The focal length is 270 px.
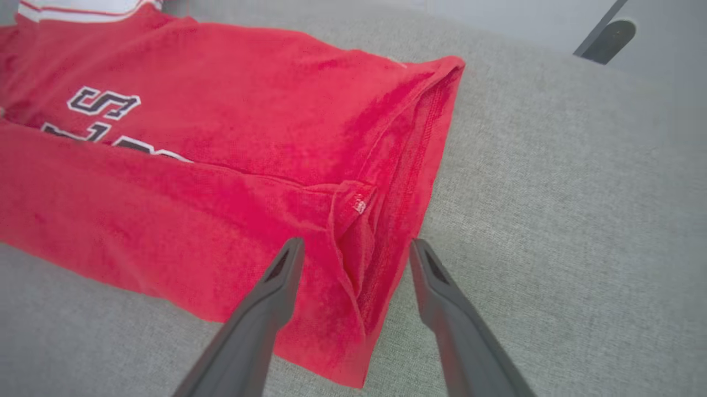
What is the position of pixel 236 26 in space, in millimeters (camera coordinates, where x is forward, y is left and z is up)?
(217, 93, 139)

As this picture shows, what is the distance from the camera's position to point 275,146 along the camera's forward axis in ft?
0.613

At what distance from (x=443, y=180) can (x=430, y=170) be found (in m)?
0.011

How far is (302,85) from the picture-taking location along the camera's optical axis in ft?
0.666

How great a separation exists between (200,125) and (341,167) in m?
0.106

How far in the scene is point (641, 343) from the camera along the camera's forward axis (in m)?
0.157

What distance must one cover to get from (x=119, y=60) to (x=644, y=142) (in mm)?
418

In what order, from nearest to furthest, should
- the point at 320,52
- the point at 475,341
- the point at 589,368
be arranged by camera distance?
1. the point at 475,341
2. the point at 589,368
3. the point at 320,52

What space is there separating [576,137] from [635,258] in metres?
0.091

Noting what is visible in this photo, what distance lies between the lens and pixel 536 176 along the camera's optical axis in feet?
0.609

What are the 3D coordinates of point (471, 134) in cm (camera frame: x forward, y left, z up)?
(19.6, -8.6, 4.6)

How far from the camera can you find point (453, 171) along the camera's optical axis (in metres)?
0.186

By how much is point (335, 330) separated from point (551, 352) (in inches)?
5.11

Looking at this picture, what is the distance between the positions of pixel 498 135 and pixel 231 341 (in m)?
0.204

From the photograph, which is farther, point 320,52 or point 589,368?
point 320,52

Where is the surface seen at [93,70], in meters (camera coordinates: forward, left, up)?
(0.217, 0.215, 0.107)

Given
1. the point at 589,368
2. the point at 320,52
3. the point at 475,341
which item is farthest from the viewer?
the point at 320,52

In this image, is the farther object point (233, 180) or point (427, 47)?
point (427, 47)

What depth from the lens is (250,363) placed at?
0.062 metres

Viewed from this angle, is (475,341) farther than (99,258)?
No

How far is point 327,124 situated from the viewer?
0.190 metres

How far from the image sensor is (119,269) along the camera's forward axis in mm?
164

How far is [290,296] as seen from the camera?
0.087 meters
